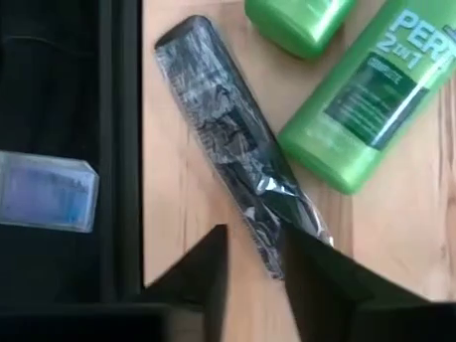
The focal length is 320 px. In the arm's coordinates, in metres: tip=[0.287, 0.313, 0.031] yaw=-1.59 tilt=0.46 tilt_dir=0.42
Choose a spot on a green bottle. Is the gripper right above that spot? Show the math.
Green bottle: pixel (421, 36)
Where the gripper would land: (264, 228)
Gap right in the image ≈ 0.058 m
Gap up in the image ≈ 0.069 m
Image right, in the arm's axes = (cos(yaw), sin(yaw)) = (cos(-1.59), sin(-1.59)) = (-0.019, -1.000)
Image up, in the arm's axes = (-sin(yaw), cos(yaw)) = (1.000, -0.019)
Move = gap right × image right + gap up × image up = 0.058 × (-0.019, -1.000) + 0.069 × (1.000, -0.019) = (0.068, -0.059) m
New position = tip + move = (0.287, 0.313) + (0.068, -0.059) = (0.355, 0.254) m
Length of the move = √(0.068² + (-0.059)²) = 0.090 m
Lined up (within 0.02 m)? 0.090 ≥ 0.02, so no
